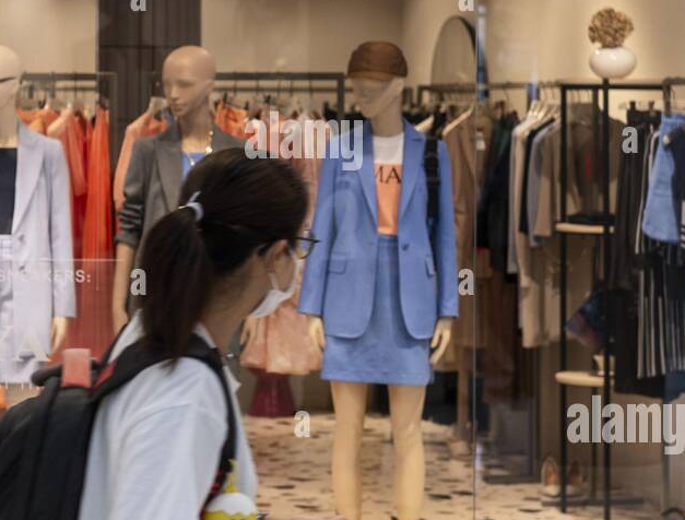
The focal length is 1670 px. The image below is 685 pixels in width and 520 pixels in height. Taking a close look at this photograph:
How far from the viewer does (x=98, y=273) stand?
15.0 ft

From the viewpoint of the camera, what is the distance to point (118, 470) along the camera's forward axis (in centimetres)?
218

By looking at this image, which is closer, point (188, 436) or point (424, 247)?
point (188, 436)

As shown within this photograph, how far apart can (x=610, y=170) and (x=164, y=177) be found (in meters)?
1.33

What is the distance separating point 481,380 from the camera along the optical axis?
4.74 meters

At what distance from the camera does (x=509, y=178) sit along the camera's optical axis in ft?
15.6

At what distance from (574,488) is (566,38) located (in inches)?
50.3

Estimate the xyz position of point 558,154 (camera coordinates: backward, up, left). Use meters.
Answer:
(-4.76, 0.30, -0.62)

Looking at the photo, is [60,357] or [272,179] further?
[60,357]

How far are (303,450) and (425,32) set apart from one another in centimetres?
121

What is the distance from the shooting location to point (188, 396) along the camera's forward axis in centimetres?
217

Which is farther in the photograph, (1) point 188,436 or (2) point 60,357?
(2) point 60,357

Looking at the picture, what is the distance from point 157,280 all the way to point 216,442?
0.26m

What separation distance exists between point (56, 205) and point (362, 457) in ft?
3.60

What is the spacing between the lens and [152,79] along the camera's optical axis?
456 cm

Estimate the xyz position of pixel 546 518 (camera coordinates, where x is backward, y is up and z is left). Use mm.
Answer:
(-4815, -738, -583)

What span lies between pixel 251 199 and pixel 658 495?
9.06 ft

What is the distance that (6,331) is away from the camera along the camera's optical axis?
4.59m

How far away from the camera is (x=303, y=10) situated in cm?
462

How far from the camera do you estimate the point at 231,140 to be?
4.57 m

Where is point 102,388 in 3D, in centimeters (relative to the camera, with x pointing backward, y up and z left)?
(-224, -17, 32)
